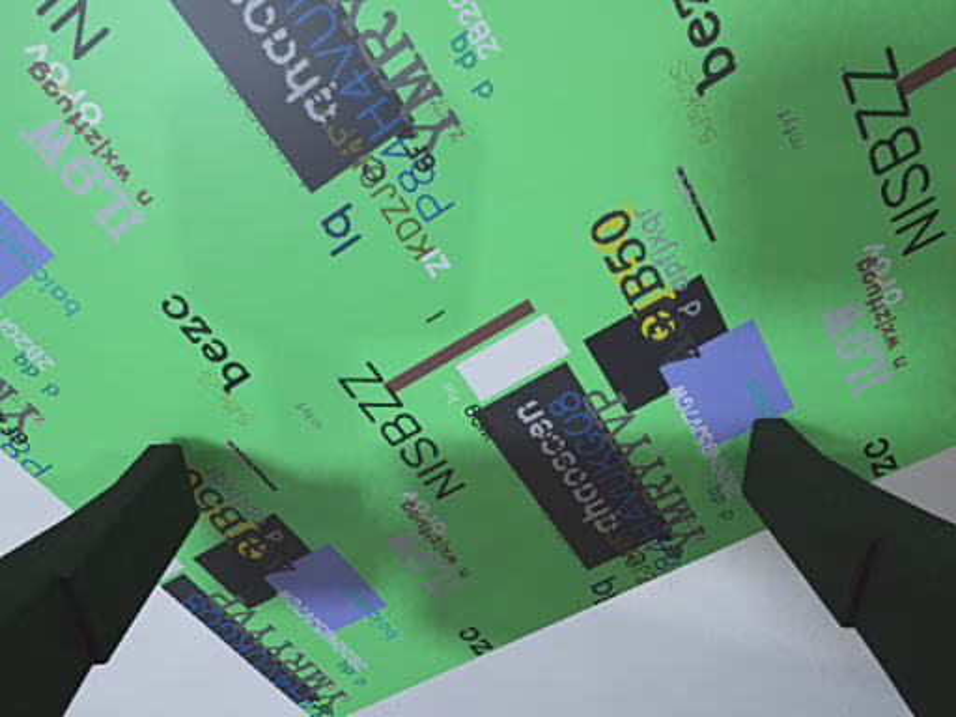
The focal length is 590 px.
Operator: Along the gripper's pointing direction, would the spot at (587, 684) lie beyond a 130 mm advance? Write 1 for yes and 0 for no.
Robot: 0
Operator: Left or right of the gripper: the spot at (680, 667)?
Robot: right
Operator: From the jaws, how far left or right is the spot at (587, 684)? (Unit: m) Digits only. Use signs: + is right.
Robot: 0.042
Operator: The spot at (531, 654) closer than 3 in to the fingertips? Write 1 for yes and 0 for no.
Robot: 0
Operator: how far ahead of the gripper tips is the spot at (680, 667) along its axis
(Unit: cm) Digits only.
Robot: 5.4
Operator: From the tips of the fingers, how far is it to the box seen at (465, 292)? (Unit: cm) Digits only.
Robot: 3.3
